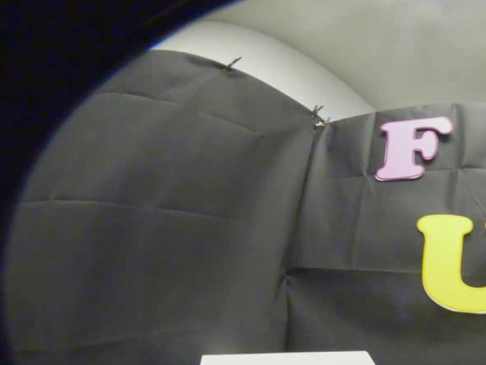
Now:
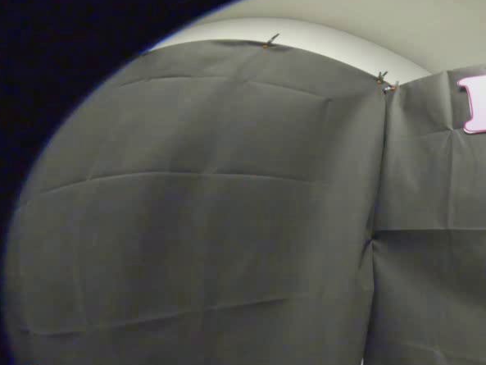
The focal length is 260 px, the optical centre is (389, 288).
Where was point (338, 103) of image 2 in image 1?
[270, 140]
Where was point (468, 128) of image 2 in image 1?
[379, 175]
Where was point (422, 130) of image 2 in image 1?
[339, 173]
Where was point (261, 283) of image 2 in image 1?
[191, 312]
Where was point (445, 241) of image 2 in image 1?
[348, 278]
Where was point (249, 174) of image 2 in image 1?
[185, 210]
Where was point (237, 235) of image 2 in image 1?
[172, 268]
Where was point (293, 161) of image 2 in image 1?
[223, 200]
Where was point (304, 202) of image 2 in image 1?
[229, 239]
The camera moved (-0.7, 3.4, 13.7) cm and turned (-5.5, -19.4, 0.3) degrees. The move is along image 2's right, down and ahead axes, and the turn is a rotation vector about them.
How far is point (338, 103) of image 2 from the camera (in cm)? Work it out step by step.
Same point in image 1: (270, 140)
Lens distortion: too large to triangulate
Estimated depth: about 72.6 cm
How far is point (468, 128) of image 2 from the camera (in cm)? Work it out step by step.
Same point in image 1: (379, 175)
Lens distortion: too large to triangulate
Estimated depth: about 67.4 cm
